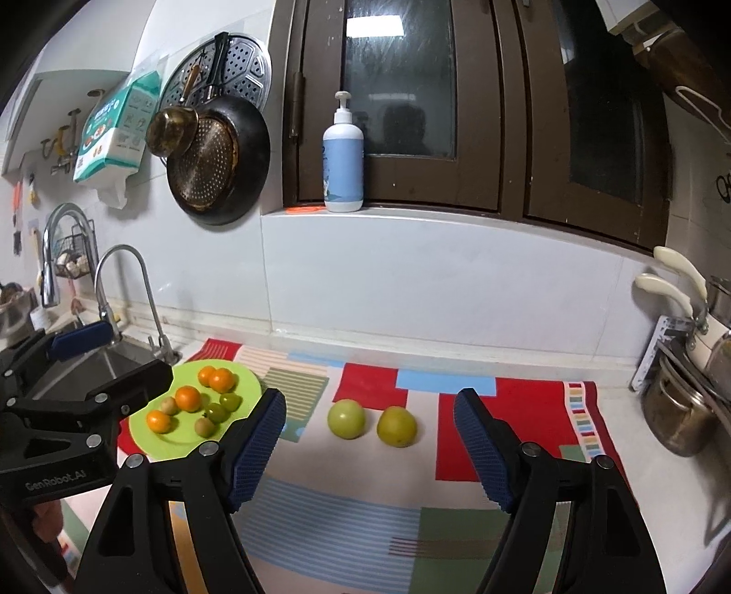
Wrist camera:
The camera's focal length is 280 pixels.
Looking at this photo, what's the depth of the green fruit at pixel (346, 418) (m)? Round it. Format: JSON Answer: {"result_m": 0.32}
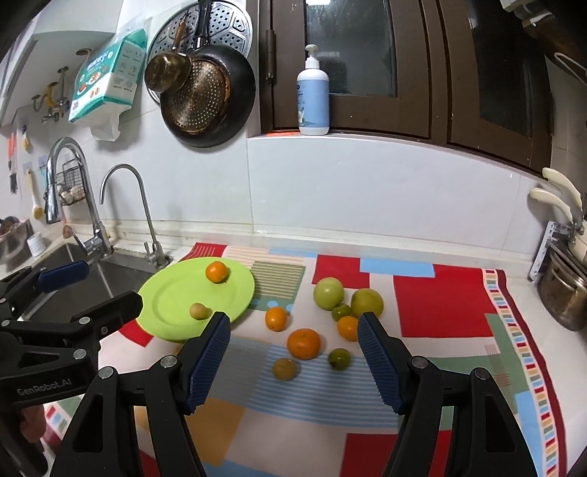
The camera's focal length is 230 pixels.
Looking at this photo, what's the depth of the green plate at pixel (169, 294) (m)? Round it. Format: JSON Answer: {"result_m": 0.37}
